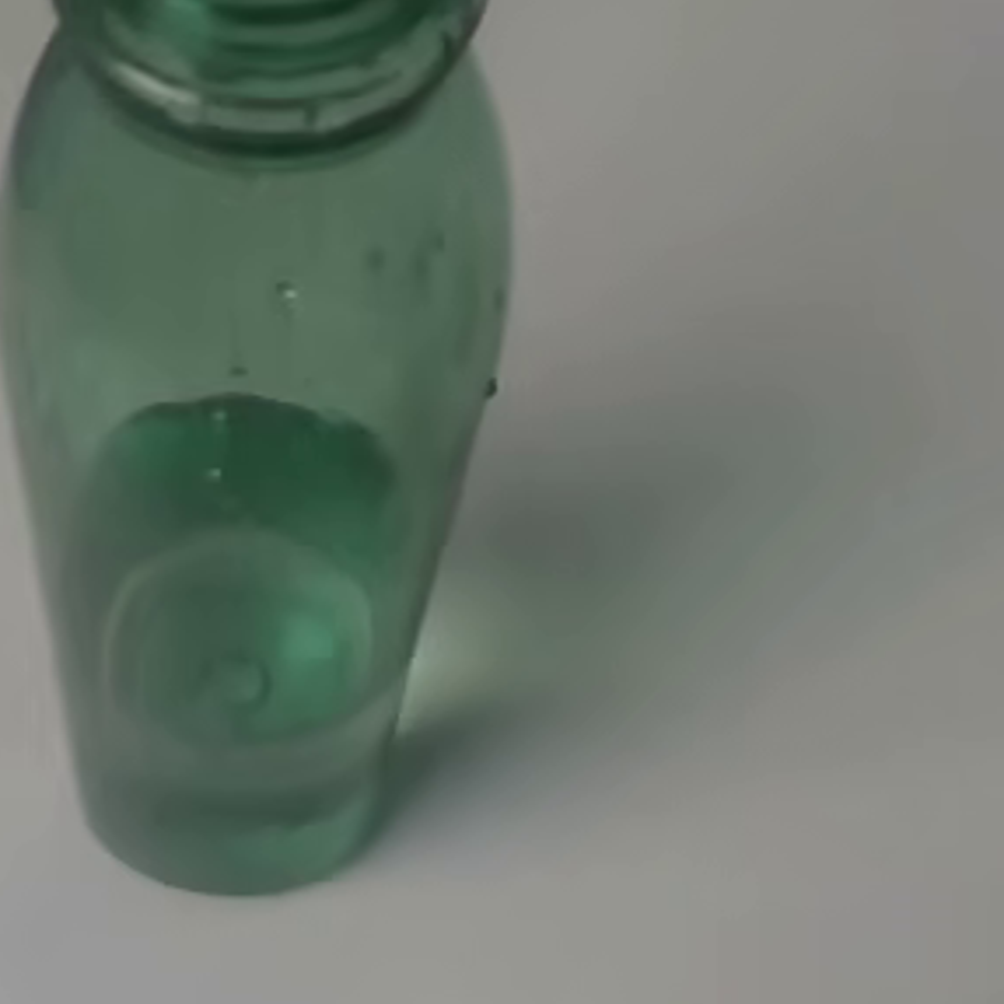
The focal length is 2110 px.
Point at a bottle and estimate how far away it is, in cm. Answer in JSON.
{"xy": [257, 190], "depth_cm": 22.5}
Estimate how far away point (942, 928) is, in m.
0.37
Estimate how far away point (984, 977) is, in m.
0.36
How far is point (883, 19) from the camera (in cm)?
48.5
